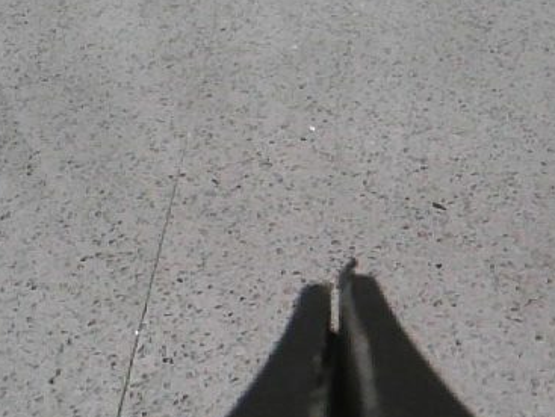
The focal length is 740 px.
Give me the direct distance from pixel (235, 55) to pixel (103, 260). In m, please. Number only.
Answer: 0.155
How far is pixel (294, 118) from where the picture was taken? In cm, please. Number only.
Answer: 38.4
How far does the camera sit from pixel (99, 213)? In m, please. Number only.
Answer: 0.351
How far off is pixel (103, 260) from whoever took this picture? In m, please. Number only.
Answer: 0.332
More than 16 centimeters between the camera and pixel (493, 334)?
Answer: yes
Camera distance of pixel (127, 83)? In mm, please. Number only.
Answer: 418
